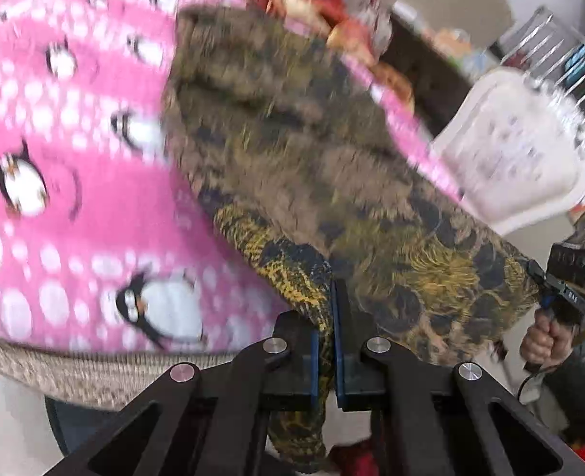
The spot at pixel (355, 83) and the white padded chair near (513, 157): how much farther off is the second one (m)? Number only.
0.176
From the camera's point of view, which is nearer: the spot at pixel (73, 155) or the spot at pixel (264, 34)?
spot at pixel (73, 155)
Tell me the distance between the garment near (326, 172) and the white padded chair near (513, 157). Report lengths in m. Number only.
0.710
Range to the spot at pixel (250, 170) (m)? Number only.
0.237
